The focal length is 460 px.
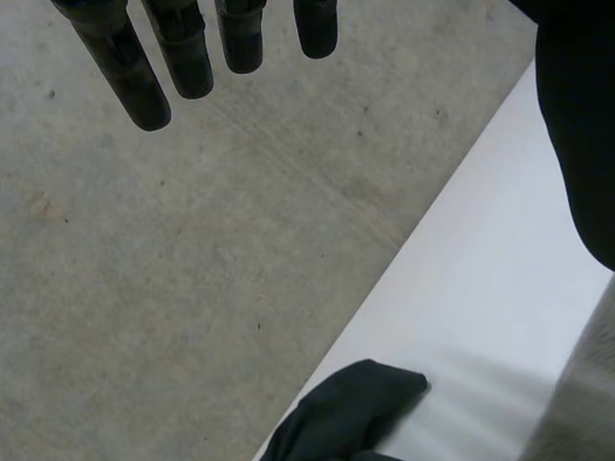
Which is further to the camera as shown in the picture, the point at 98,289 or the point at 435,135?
the point at 435,135

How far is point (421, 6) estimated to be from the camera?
0.716 meters

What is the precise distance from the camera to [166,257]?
60.7 centimetres

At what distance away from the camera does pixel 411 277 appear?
1.849 ft

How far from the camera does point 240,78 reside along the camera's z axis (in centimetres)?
64.5

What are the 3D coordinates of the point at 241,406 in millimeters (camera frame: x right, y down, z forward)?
(-87, 235, 615)

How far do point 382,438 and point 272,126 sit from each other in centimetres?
43.7

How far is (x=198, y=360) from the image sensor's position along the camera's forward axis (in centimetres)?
60.7

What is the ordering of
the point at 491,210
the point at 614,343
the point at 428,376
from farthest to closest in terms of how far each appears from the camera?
1. the point at 491,210
2. the point at 428,376
3. the point at 614,343

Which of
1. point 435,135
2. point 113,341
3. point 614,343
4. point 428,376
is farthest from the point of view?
point 435,135

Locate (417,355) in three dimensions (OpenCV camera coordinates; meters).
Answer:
(0.102, 0.116, 0.420)

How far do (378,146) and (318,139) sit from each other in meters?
0.094

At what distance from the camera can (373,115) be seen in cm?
68.5

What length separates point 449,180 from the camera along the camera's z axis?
27.69 inches

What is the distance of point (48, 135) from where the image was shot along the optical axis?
58.6cm

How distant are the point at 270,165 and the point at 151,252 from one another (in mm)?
195

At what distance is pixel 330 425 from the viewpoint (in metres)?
0.366

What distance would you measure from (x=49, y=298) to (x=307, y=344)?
33.0 centimetres

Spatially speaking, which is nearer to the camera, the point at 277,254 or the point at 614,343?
the point at 614,343

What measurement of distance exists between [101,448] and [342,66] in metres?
0.608

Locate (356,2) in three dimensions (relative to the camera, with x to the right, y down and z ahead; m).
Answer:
(0.075, -0.345, 0.692)

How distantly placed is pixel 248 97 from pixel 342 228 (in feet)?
0.742
